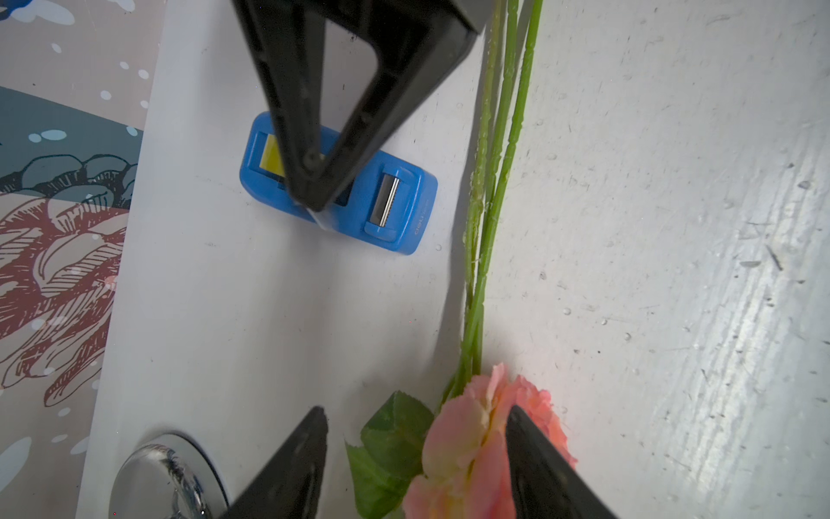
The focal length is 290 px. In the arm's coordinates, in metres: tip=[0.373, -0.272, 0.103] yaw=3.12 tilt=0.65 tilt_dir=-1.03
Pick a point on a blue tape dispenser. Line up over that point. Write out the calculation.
Blue tape dispenser: pixel (381, 209)
Going straight down, the gripper lands at: (458, 364)
Error right in the image ≈ -0.036 m
Error up in the image ≈ 0.077 m
Image right, in the arm's axes = (cos(yaw), sin(yaw)) = (cos(3.12), sin(3.12)) = (-1.000, 0.022)
Image up, in the arm's axes = (-sin(yaw), cos(yaw)) = (-0.022, -1.000)
Move = error right × image right + error up × image up = -0.036 × (-1.000, 0.022) + 0.077 × (-0.022, -1.000) = (0.034, -0.078) m
Goal = tip + move = (0.373, -0.272) + (0.034, -0.078) = (0.407, -0.350) m
Distance to move = √(0.034² + (-0.078)²) = 0.085 m
Lined up before moving (within 0.02 m)? 0.085 ≥ 0.02, so no
